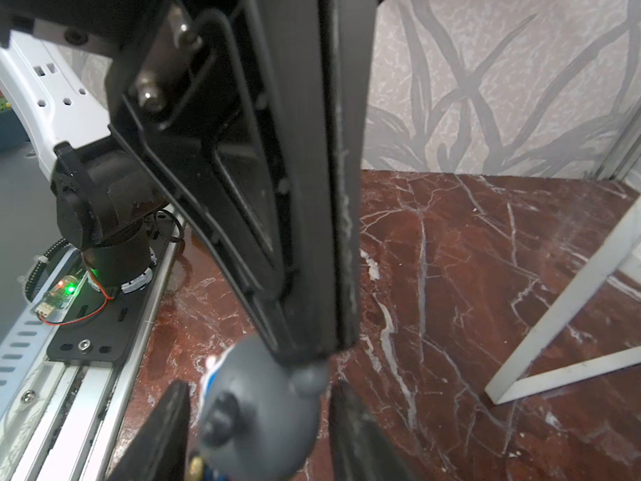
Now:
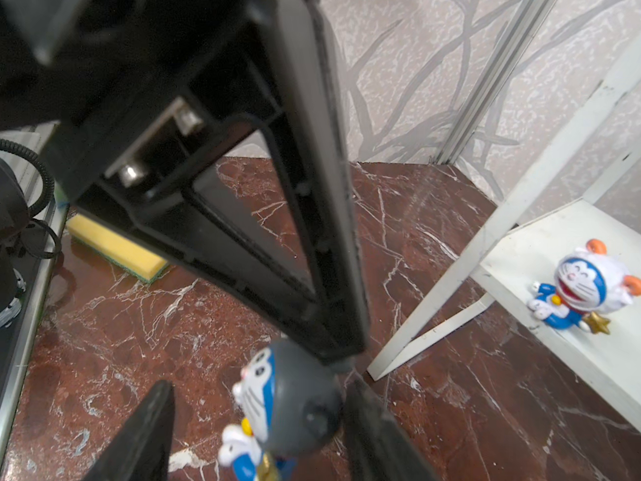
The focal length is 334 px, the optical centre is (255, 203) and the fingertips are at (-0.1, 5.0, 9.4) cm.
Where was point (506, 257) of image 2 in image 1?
out of view
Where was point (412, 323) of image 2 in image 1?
[536, 335]
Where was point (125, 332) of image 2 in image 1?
[230, 309]
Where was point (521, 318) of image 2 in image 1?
out of view
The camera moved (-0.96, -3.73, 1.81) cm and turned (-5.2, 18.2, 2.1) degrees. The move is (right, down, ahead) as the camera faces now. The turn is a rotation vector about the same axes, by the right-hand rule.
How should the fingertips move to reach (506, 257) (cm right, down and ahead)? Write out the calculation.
In image 1: out of view, so can't triangulate
Depth ≈ 22.9 cm
Right of the camera ≈ 17.3 cm
Down from the camera ≈ 3.5 cm
Offset = (right, down, depth) - fingertips = (17.3, 3.5, 22.9) - (-0.1, 5.0, 9.4) = (17.4, -1.5, 13.5) cm
Between the fingers? no
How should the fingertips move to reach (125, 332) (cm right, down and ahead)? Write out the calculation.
In image 1: (230, 309)
Lens distortion: small
With the camera's turn undone = (230, 309) rotated by (5.2, -18.2, -2.1) degrees = (123, 286)
Shift in y = 286 - 332 = -46 px
Pixels from centre = 286 - 203 = 83 px
Depth = (focal length · move down - pixels from centre · move ahead) / shift = (334 · (-3.73) - 83 · 1.81) / (-46) = (-1245.82 - 150.23) / (-46) = -1396.05 / (-46) = 30.3 cm
Right of the camera ≈ -11.8 cm
Down from the camera ≈ 10.9 cm
Offset = (right, down, depth) - fingertips = (-11.8, 10.9, 30.3) - (-0.1, 5.0, 9.4) = (-11.7, 5.9, 20.9) cm
Between the fingers? no
